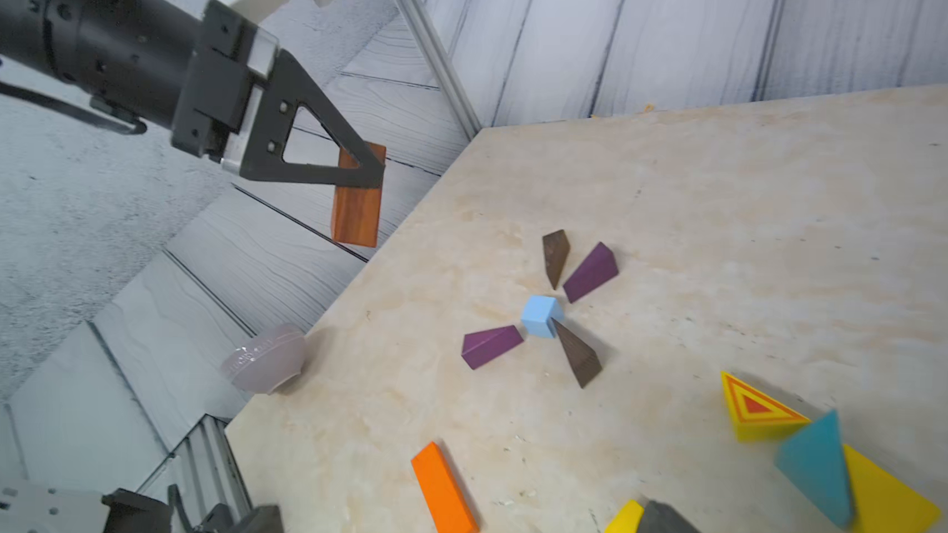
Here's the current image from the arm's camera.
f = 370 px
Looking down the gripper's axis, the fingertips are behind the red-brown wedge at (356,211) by 16.2 cm.
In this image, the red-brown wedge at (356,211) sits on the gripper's left.
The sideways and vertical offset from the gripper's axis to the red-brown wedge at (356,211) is 6.7 cm left and 3.1 cm up.
